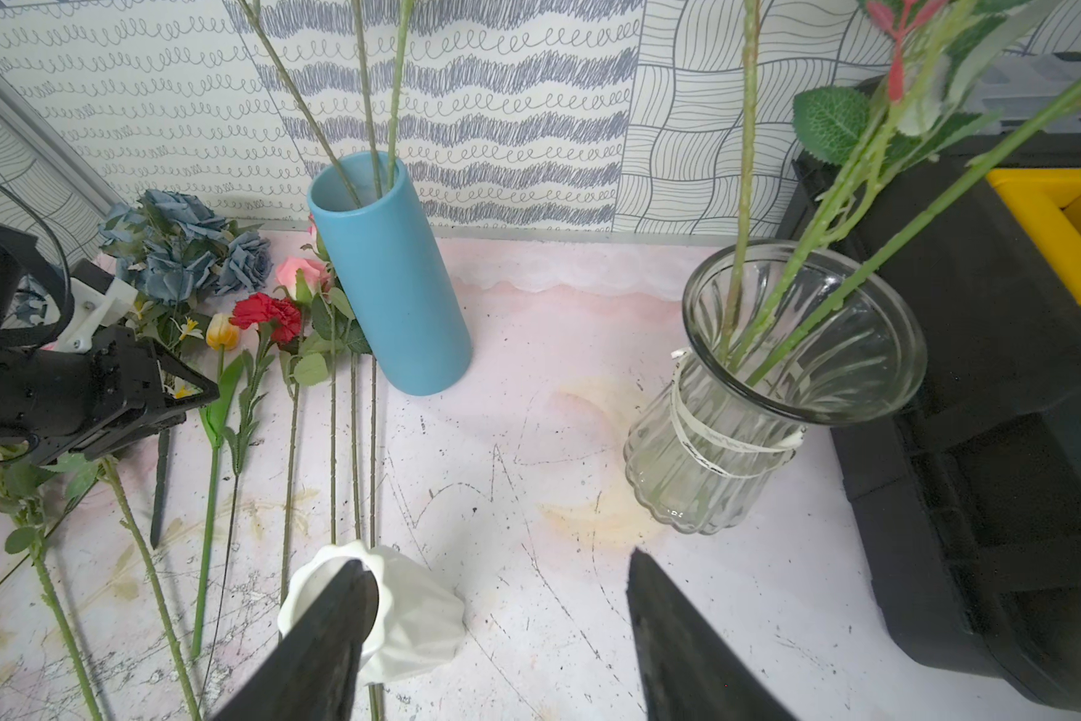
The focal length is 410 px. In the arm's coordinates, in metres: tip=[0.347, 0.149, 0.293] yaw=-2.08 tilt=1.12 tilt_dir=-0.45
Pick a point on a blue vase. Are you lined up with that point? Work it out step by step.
Blue vase: pixel (380, 241)
Where the gripper would land if lowered vertically: (533, 651)
Error right in the image ~ -0.088 m
Error up in the image ~ 0.207 m
Image right, in the arm's axes = (cos(yaw), sin(yaw)) = (cos(-2.08), sin(-2.08)) = (-0.487, -0.873)
Image up, in the arm's axes = (-sin(yaw), cos(yaw)) = (0.873, -0.487)
Move = error right * image right + error up * image up = -0.088 * (-0.487, -0.873) + 0.207 * (0.873, -0.487) = (0.224, -0.024) m
Target = tip + move = (0.347, 0.149) + (0.224, -0.024) = (0.571, 0.125) m
Length of the move = sqrt(0.224**2 + (-0.024)**2) = 0.225 m
Lined up (within 0.02 m)? 0.225 >= 0.02, so no
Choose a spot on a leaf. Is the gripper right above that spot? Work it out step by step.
Leaf: pixel (832, 108)
Where the gripper would land if lowered vertically: (533, 651)
Error right in the image ~ 0.162 m
Error up in the image ~ 0.189 m
Image right, in the arm's axes = (cos(yaw), sin(yaw)) = (cos(-2.08), sin(-2.08)) = (-0.487, -0.873)
Image up, in the arm's axes = (-sin(yaw), cos(yaw)) = (0.873, -0.487)
Move = error right * image right + error up * image up = 0.162 * (-0.487, -0.873) + 0.189 * (0.873, -0.487) = (0.086, -0.233) m
Target = tip + move = (0.347, 0.149) + (0.086, -0.233) = (0.433, -0.084) m
Length of the move = sqrt(0.086**2 + (-0.233)**2) = 0.248 m
Lined up (within 0.02 m)? 0.248 >= 0.02, so no
